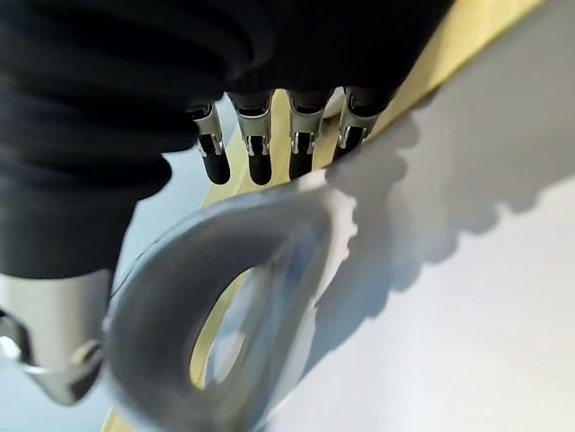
the spot at (104,248) vs the spot at (155,334), which is further away -> spot at (155,334)
Give me the depth of the spot at (539,49). (in mm) Digits only. -> 89
Which one is deeper in the image, the spot at (513,260) or the spot at (214,290)? -> spot at (214,290)
What is the distance between the camera and the spot at (437,389)? (in mm) Digits only. -> 71
Please report the distance between the lens and the spot at (272,386). (in mm) Digits only. -> 105
